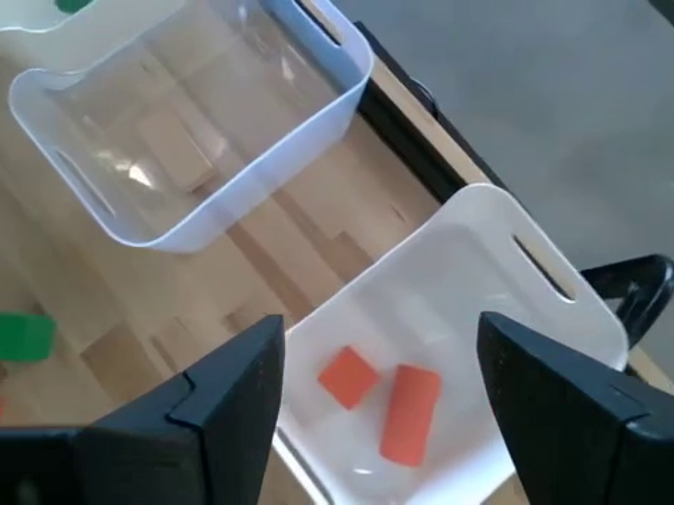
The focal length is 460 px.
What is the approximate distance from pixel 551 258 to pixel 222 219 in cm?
21.4

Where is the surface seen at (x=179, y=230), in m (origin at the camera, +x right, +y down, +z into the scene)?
(-0.092, -0.013, 0.266)

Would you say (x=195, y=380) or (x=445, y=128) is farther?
(x=445, y=128)

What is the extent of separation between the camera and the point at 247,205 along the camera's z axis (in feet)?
1.088

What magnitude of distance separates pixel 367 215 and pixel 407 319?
84 mm

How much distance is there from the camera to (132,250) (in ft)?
1.109

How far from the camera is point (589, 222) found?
1245 mm

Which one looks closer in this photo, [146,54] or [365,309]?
[365,309]

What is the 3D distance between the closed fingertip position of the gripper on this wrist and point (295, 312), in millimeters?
230

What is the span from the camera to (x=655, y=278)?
1.036 ft

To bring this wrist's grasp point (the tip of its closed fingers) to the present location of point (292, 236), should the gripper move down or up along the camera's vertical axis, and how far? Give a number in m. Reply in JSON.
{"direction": "up", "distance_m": 0.031}

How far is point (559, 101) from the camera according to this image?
52.00 inches

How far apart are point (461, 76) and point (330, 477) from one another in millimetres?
1267

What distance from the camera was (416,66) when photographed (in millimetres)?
1326

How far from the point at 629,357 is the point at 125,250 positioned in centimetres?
37.4

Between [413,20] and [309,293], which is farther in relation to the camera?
[413,20]

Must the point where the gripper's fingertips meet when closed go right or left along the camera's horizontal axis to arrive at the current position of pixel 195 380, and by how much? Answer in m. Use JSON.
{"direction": "left", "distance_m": 0.034}

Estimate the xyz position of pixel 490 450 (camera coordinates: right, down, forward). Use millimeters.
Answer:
(98, 127, 289)

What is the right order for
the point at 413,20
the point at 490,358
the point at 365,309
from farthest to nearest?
the point at 413,20 → the point at 365,309 → the point at 490,358

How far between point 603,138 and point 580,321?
1.247 m

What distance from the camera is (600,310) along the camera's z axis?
0.269 metres

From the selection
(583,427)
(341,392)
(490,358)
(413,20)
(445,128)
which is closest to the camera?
(583,427)

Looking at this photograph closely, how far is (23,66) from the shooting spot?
1.062 ft

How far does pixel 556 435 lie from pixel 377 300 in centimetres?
26.1

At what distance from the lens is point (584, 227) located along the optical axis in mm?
1240

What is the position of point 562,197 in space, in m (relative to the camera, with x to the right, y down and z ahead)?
(0.626, -0.154, 1.256)

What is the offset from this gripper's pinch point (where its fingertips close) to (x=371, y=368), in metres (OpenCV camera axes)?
(0.011, 0.059, 0.196)
